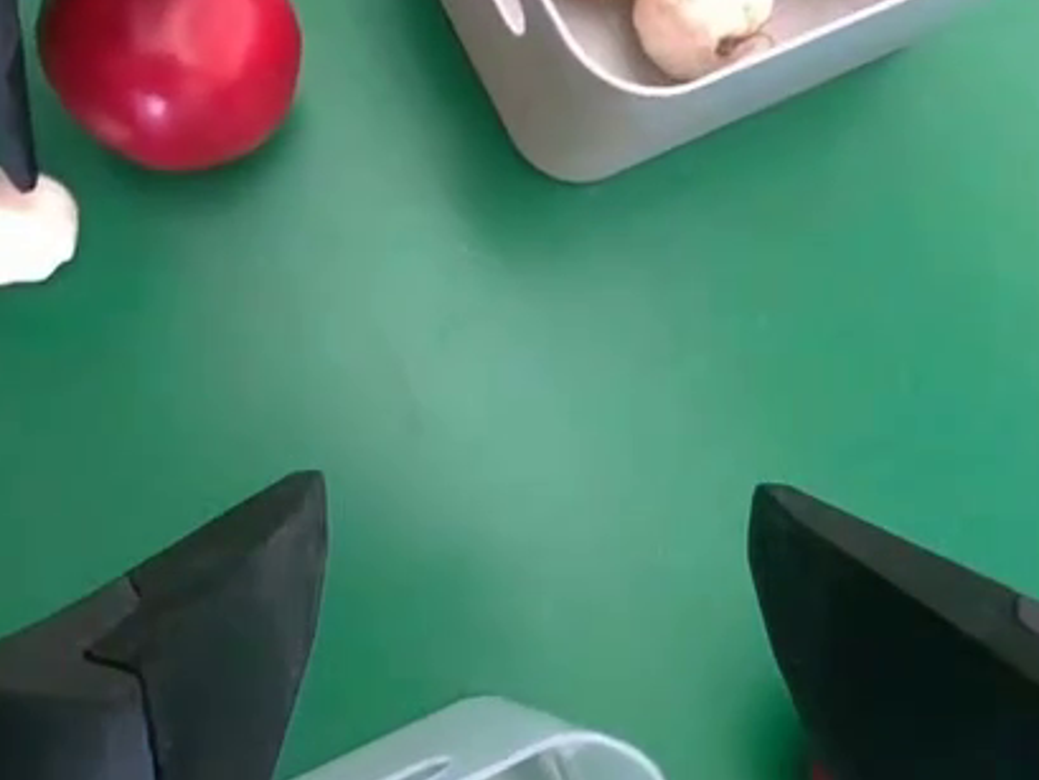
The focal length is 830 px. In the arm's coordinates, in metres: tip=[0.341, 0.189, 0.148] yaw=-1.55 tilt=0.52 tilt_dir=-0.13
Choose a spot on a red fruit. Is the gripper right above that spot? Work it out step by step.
Red fruit: pixel (171, 41)
Where the gripper would land: (460, 501)
Error right in the picture ~ -0.080 m
Error up in the picture ~ 0.118 m
Picture right, in the arm's axes = (cos(yaw), sin(yaw)) = (cos(-1.55), sin(-1.55)) = (0.021, -1.000)
Picture up, in the arm's axes = (-sin(yaw), cos(yaw)) = (1.000, 0.021)
Move = error right * picture right + error up * picture up = -0.080 * (0.021, -1.000) + 0.118 * (1.000, 0.021) = (0.116, 0.082) m
Target = tip + move = (0.341, 0.189) + (0.116, 0.082) = (0.457, 0.271) m
Length of the move = sqrt(0.116**2 + 0.082**2) = 0.142 m
Lined up (within 0.02 m)? 0.142 >= 0.02, so no
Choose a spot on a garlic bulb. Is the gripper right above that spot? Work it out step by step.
Garlic bulb: pixel (6, 224)
Where the gripper would land: (460, 501)
Error right in the picture ~ -0.126 m
Error up in the picture ~ 0.075 m
Picture right, in the arm's axes = (cos(yaw), sin(yaw)) = (cos(-1.55), sin(-1.55)) = (0.021, -1.000)
Picture up, in the arm's axes = (-sin(yaw), cos(yaw)) = (1.000, 0.021)
Move = error right * picture right + error up * picture up = -0.126 * (0.021, -1.000) + 0.075 * (1.000, 0.021) = (0.072, 0.128) m
Target = tip + move = (0.341, 0.189) + (0.072, 0.128) = (0.413, 0.317) m
Length of the move = sqrt(0.072**2 + 0.128**2) = 0.147 m
Lined up (within 0.02 m)? 0.147 >= 0.02, so no
